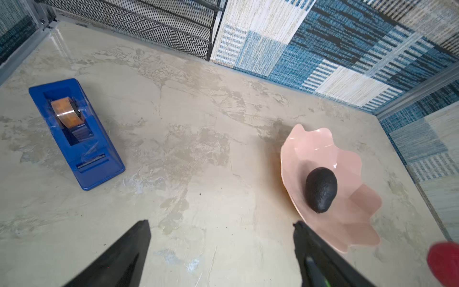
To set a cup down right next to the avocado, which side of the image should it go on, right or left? right
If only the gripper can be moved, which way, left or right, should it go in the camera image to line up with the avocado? right
